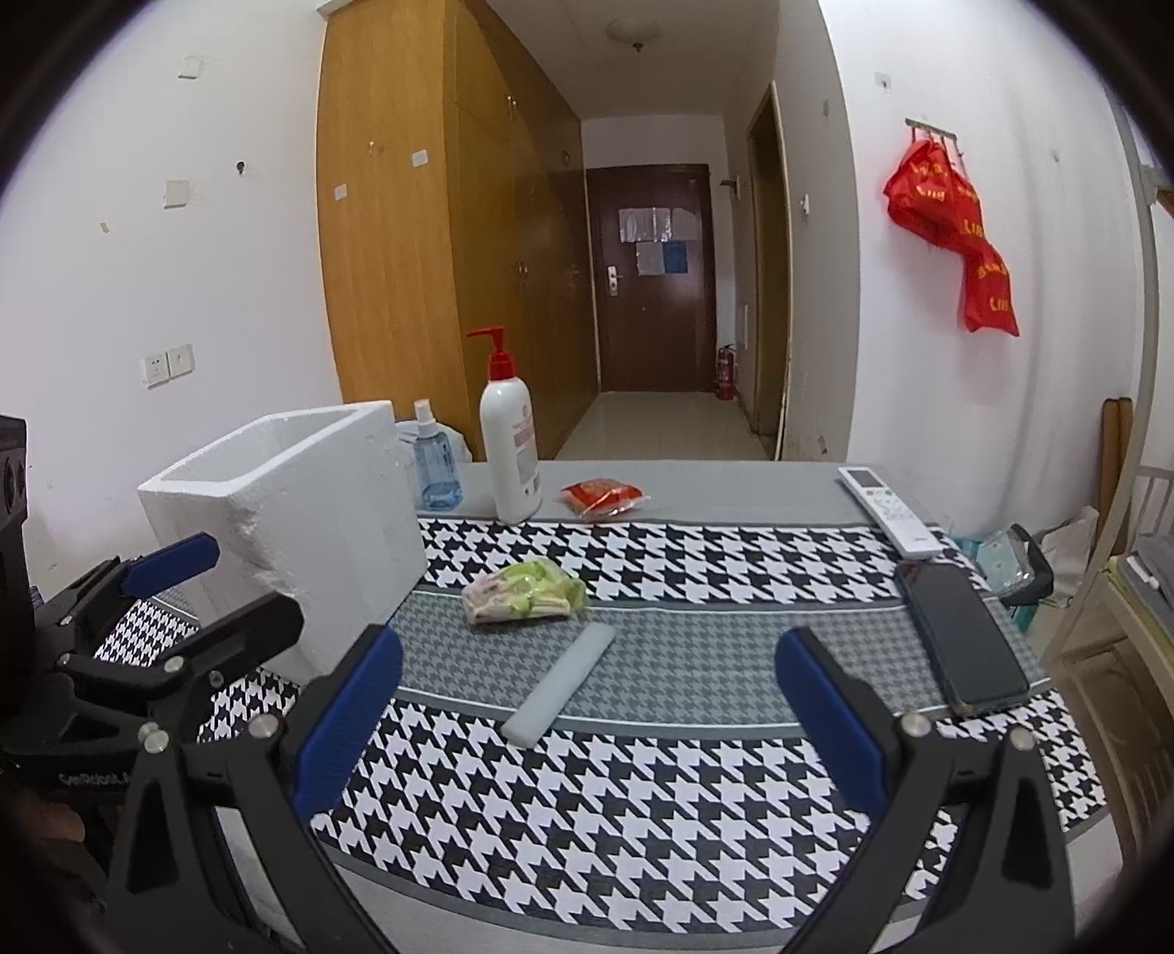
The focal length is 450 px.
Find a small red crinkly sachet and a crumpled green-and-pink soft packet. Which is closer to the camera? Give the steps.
Small red crinkly sachet: at (604, 497), depth ≈ 44.2 cm
Crumpled green-and-pink soft packet: at (525, 591), depth ≈ 32.0 cm
Comparison: 32.0 < 44.2
Closer to the camera: crumpled green-and-pink soft packet
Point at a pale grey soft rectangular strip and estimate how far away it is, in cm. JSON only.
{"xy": [562, 687], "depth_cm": 25.6}
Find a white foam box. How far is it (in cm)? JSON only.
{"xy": [294, 514], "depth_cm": 23.1}
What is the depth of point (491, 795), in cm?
19.7
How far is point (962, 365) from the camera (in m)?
0.995
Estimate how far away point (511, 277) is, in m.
1.784
